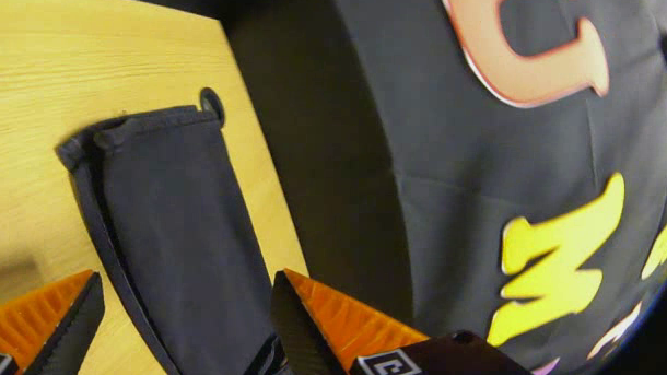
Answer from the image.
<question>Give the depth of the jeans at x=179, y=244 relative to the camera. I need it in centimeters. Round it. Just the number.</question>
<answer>28</answer>
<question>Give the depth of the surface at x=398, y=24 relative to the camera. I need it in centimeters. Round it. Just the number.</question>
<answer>45</answer>
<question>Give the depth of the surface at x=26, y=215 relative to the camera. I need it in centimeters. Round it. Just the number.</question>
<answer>14</answer>
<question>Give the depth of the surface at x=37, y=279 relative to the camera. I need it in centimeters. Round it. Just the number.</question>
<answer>14</answer>
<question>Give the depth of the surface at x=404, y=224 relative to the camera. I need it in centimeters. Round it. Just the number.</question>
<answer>58</answer>
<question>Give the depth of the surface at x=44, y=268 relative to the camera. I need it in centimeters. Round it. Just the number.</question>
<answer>15</answer>
